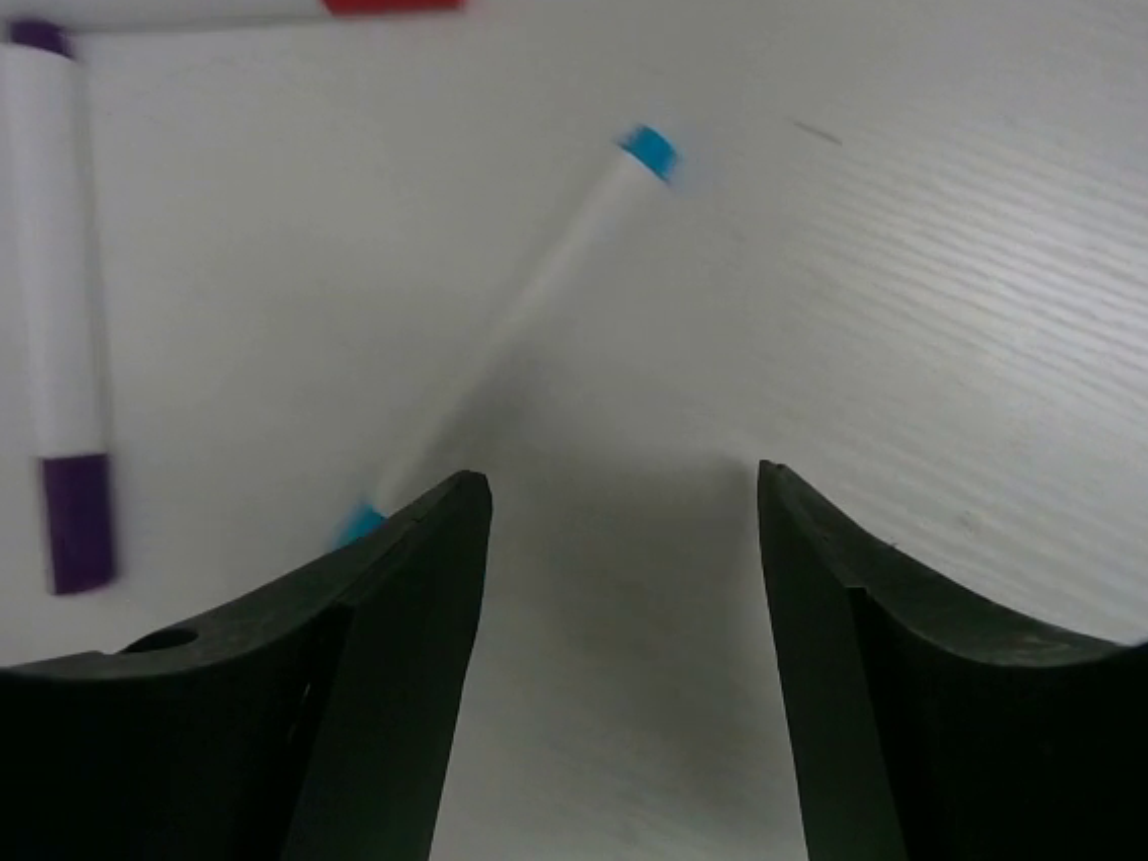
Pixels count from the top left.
Q1. I want to know how far the blue cap at (644, 142) is from the marker at (43, 75). In cm, please.
A1. approximately 12.9 cm

Q2. What is the true length of the marker at (43, 75), not its size in pixels, in cm?
A2. approximately 12.1 cm

